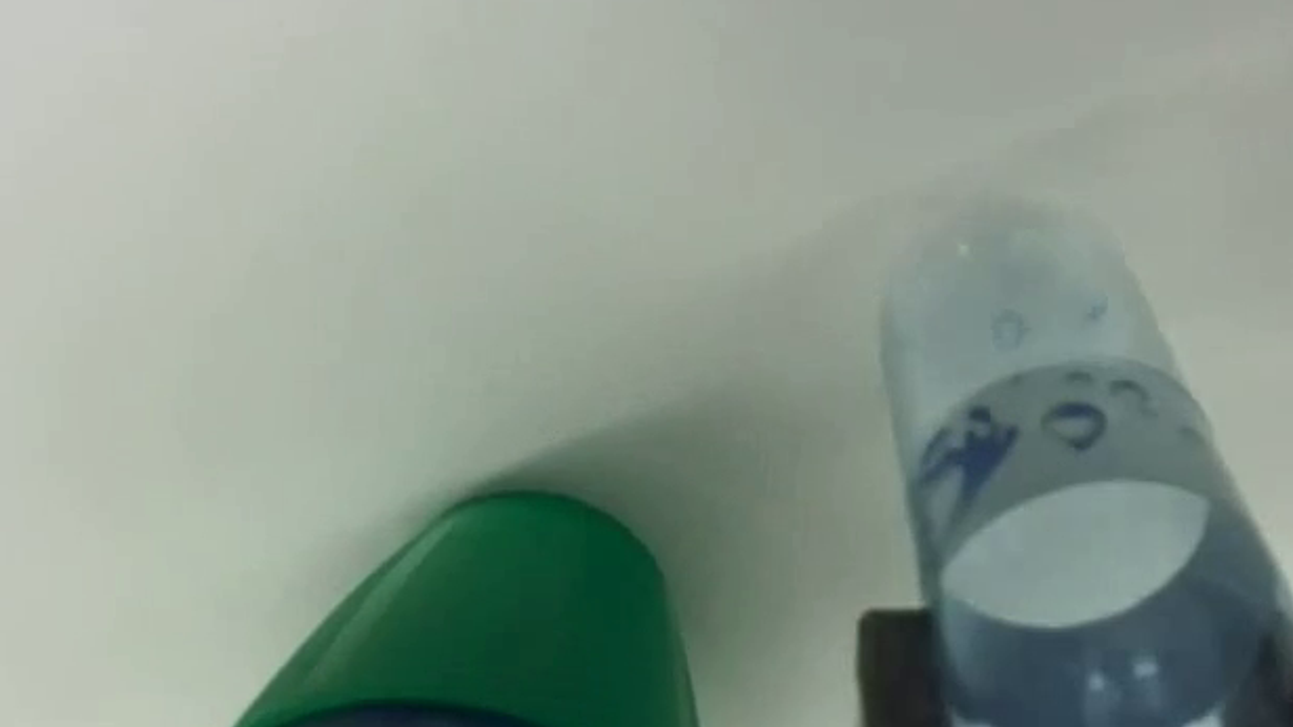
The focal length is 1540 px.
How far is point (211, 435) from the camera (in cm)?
27.7
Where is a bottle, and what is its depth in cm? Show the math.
Pixel: (1100, 580)
Endpoints: (936, 637), (1278, 569)
Apparent size = √((1278 − 936)² + (637 − 569)²) = 349 px
Actual size ≈ 3.4 cm
Depth = focal length × actual size ÷ apparent size = 1540 × 3.4 ÷ 349 = 15.0 cm
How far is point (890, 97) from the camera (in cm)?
24.2
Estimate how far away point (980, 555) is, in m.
0.156
